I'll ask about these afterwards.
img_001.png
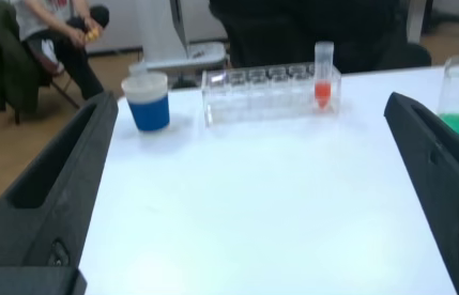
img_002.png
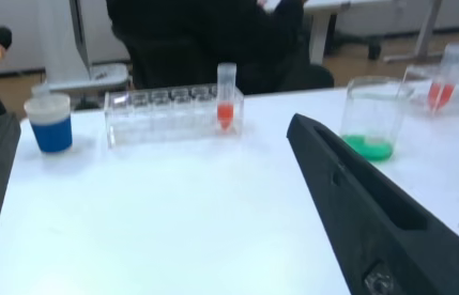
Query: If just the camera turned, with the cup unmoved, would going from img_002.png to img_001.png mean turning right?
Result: no
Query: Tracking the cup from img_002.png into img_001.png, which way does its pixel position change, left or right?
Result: right
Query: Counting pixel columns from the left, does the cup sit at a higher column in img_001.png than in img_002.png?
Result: yes
